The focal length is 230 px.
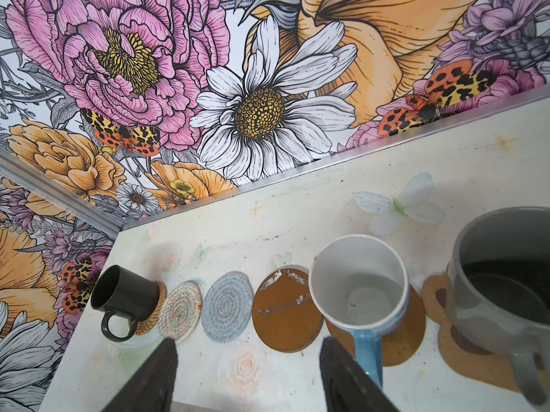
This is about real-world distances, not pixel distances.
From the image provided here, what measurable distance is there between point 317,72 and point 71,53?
1.300ft

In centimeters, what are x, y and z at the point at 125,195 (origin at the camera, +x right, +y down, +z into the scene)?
(-44.0, -2.9, 63.2)

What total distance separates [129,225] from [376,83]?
30.40 inches

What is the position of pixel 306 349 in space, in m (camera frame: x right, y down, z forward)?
(0.039, 0.177, 0.302)

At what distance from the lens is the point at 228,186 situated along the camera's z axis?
0.584 metres

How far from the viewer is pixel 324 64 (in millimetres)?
366

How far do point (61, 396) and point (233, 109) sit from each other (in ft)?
2.232

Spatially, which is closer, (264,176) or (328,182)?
(328,182)

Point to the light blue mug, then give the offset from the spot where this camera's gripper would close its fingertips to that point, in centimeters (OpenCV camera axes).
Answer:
[359, 282], offset (11.2, 3.3, 20.1)

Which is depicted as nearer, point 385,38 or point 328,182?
point 385,38

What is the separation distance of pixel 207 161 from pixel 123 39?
0.796 ft

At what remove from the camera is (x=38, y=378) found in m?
0.489

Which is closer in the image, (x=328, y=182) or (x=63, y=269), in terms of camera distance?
(x=328, y=182)

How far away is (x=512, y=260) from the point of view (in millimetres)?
227

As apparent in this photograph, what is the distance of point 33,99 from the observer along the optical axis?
0.411 metres

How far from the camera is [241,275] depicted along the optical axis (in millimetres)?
402

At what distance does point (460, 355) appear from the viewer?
0.244 meters

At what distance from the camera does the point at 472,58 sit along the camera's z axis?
0.366 meters
